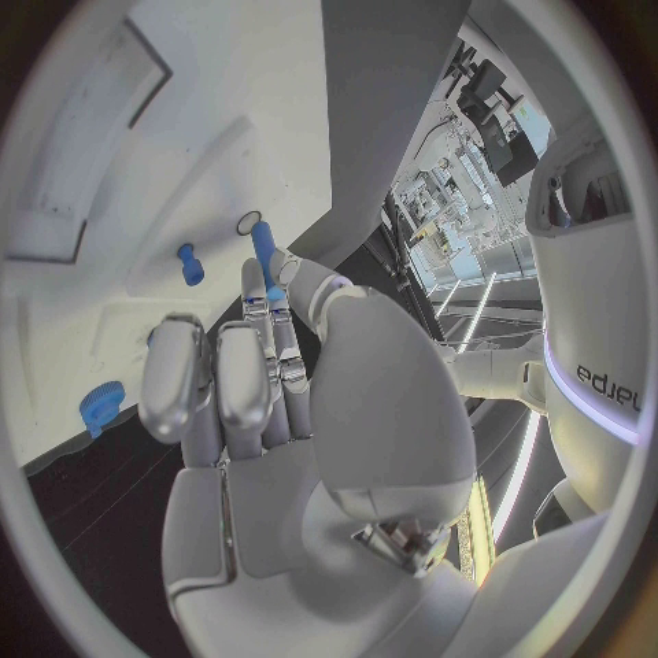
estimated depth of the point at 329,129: 10.8 centimeters
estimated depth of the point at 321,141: 11.4 centimeters
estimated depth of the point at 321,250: 35.2 centimeters
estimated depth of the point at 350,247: 53.0 centimeters
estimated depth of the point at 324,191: 18.0 centimeters
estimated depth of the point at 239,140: 7.1 centimeters
